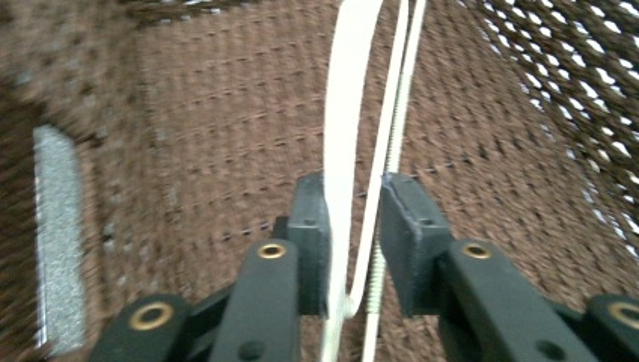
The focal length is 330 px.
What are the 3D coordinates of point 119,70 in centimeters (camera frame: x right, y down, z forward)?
(-12.1, -6.7, 19.6)

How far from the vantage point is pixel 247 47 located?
243mm

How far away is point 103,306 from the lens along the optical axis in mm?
122

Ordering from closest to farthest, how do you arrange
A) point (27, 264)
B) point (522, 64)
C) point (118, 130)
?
point (27, 264) < point (118, 130) < point (522, 64)

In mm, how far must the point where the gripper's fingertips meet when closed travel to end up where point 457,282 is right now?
54

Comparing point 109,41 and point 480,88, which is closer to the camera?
point 109,41

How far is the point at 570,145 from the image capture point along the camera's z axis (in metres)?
0.212

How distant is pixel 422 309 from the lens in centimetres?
7.8

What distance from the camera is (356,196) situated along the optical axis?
8.10 inches

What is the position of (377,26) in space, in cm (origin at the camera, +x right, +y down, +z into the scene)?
(4.4, -11.8, 25.0)

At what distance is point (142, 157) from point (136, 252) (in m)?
0.064

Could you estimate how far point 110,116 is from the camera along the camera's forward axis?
16.7 centimetres

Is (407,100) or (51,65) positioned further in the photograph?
(407,100)

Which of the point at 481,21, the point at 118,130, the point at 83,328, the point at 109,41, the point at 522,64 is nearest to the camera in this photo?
the point at 83,328

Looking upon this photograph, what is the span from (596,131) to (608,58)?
0.137 feet

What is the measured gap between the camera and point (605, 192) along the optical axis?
0.201m

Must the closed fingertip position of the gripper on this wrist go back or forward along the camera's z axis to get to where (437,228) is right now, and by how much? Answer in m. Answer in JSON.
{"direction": "back", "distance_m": 0.039}

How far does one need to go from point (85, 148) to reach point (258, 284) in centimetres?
12.3

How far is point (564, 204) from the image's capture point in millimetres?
200

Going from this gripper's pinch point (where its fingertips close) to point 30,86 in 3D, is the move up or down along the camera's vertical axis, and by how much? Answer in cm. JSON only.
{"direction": "up", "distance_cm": 4.1}

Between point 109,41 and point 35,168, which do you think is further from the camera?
point 109,41

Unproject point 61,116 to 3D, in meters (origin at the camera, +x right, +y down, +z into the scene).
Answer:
(-0.101, -0.025, 0.126)

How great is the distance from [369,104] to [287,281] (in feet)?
0.607

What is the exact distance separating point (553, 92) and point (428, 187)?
0.104 m

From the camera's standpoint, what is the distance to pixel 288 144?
0.708 feet

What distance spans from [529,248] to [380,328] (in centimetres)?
10.0

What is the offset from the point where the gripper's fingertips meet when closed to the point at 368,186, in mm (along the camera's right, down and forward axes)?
(21, -4, 94)
